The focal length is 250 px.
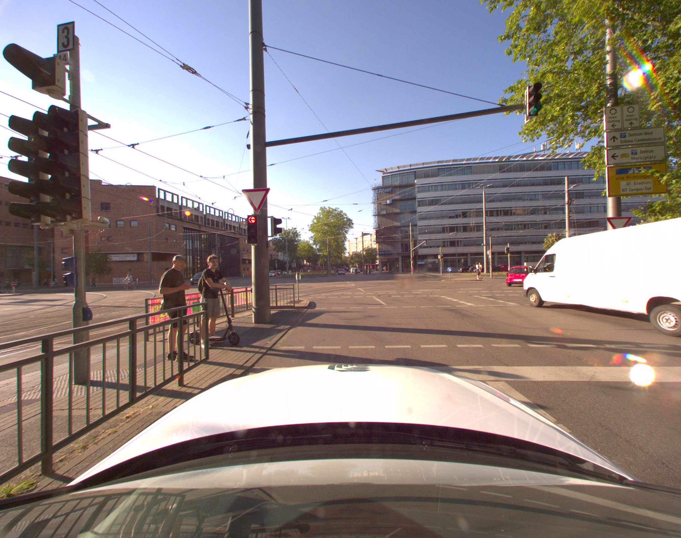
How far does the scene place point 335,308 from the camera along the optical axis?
10079 mm

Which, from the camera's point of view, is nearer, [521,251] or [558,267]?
[558,267]

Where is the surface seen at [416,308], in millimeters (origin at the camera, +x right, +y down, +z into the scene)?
(2752, 1549, 9892)

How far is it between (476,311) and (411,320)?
2.86 m

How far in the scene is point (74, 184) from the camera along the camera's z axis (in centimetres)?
304

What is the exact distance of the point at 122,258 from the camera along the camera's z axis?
172 ft

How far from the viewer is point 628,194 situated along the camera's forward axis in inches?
393

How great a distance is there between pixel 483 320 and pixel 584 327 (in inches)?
87.6

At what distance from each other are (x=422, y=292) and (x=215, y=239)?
219 feet

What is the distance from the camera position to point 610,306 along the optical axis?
271 inches

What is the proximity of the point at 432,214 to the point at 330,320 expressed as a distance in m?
57.4

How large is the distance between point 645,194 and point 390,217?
2140 inches

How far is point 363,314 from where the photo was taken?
330 inches

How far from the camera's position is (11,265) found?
52.7 metres

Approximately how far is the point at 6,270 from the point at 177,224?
32375 mm

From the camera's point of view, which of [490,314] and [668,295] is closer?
[668,295]

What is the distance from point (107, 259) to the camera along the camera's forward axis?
47125 mm

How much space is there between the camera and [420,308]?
969 centimetres

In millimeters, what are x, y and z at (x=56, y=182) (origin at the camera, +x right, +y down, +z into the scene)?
(-3601, -1044, 3172)

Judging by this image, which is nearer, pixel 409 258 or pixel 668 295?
pixel 668 295

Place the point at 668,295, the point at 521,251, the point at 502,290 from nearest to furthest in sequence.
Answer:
the point at 668,295 < the point at 502,290 < the point at 521,251

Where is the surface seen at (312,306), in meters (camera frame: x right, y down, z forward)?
(-1.41, 1.64, 10.91)

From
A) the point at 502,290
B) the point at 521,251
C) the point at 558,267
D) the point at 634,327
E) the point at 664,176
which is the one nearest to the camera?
the point at 634,327
